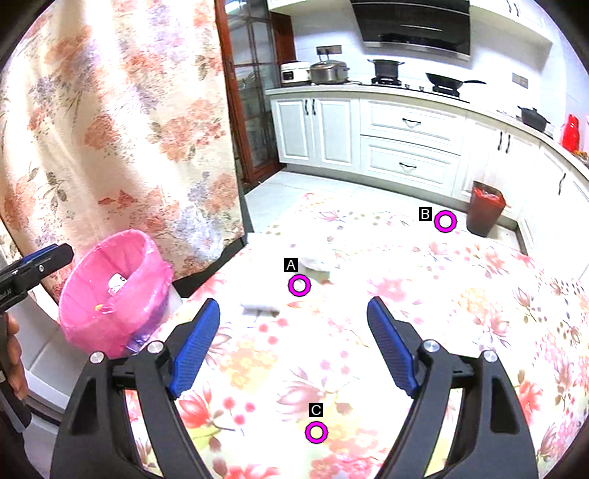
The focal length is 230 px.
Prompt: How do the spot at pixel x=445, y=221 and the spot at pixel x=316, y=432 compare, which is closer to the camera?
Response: The spot at pixel x=316, y=432

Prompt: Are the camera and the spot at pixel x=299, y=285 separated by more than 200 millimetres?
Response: Yes

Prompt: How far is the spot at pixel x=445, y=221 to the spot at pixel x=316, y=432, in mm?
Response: 1576 millimetres

